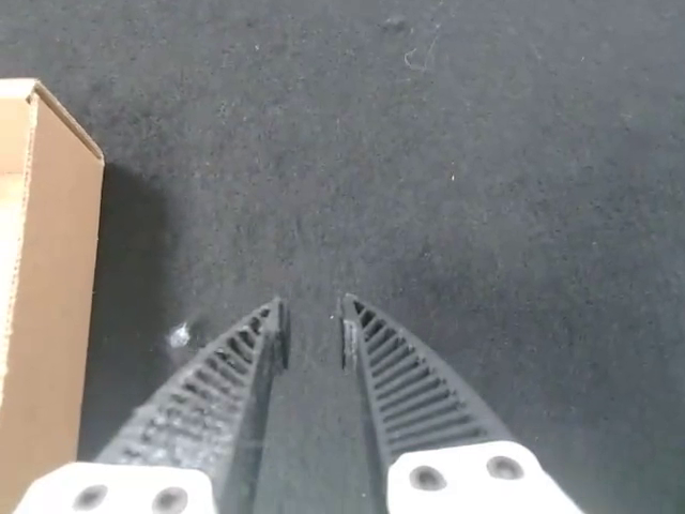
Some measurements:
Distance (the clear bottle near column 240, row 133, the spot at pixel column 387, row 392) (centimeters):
not in the image
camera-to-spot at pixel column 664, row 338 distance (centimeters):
17.7
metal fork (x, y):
not in view
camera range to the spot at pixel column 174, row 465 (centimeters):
8.0
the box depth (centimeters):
15.2
